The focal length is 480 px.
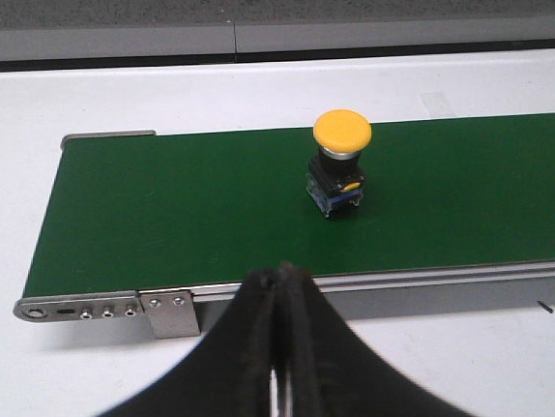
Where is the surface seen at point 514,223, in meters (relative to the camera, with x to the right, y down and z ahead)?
(0.178, 0.011, 0.361)

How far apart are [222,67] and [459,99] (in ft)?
0.944

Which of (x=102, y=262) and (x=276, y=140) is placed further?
(x=276, y=140)

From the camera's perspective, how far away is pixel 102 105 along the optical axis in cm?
54.2

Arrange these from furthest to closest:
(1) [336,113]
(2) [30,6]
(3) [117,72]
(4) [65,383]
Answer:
1. (3) [117,72]
2. (2) [30,6]
3. (4) [65,383]
4. (1) [336,113]

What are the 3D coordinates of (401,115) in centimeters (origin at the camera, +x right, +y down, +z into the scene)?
(14.0, -10.5, 53.6)

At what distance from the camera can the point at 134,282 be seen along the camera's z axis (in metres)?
0.327

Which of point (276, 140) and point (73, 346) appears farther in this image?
point (276, 140)

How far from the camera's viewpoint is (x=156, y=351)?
0.368m

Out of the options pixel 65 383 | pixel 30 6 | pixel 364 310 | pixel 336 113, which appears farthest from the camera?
pixel 30 6

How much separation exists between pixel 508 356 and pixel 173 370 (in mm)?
364

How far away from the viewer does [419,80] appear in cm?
57.4

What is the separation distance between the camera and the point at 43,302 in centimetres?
31.8

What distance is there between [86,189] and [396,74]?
39.0 centimetres

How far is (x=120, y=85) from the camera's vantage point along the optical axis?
56.5 cm

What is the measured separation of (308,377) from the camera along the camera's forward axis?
6.7cm

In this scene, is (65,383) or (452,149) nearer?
(65,383)

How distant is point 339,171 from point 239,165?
0.331ft

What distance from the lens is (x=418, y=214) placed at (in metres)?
0.366

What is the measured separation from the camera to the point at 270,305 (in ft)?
0.302

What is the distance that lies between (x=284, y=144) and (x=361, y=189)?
0.095 meters

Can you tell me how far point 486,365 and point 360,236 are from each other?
13.6cm

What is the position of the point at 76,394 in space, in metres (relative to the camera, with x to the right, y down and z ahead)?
(-0.143, 0.132, 0.347)
